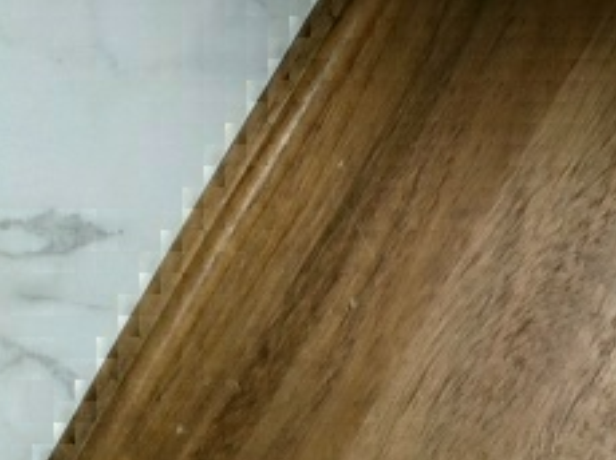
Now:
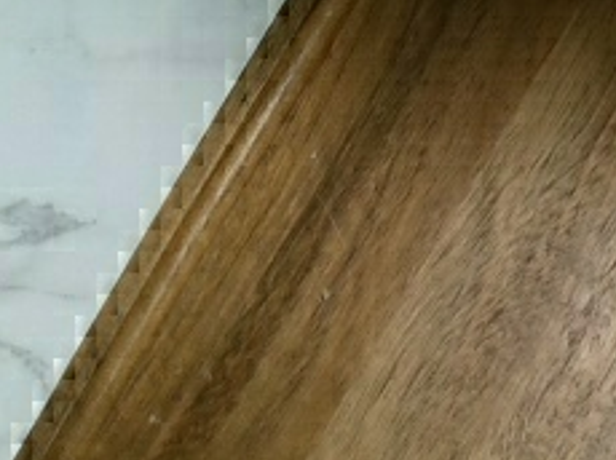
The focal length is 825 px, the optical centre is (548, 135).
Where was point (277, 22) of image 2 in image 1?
[300, 37]
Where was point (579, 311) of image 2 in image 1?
[609, 321]
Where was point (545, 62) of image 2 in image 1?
[572, 69]
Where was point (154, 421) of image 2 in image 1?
[181, 432]
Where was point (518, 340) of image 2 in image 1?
[547, 351]
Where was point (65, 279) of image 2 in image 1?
[92, 289]
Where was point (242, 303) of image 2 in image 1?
[269, 313]
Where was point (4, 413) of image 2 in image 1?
[31, 421]
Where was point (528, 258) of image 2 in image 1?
[558, 267]
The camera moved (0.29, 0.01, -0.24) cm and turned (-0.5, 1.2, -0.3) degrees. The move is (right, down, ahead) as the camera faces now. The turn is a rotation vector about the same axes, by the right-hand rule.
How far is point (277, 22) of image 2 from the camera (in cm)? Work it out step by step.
Match in image 1: (300, 37)
Lens distortion: small
With the camera's turn undone = (300, 37) rotated by (0.5, -1.2, 0.3) degrees = (281, 28)
Shift in y = 28 - 22 = 6 px, too small to triangulate
Depth ~ 21.6 cm
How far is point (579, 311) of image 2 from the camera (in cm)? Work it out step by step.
Match in image 1: (609, 321)
Lens distortion: small
With the camera's turn undone = (609, 321) rotated by (0.5, -1.2, 0.3) degrees = (591, 313)
Shift in x = 591 - 579 = 12 px
Pixels from centre = 591 - 548 = 43 px
Depth = (focal length * move right - pixels from centre * move ahead) / shift = (825 * 0.29 - 43 * (-0.24)) / 12 = (239.25 - (-10.32)) / 12 = 249.57 / 12 = 20.8 cm
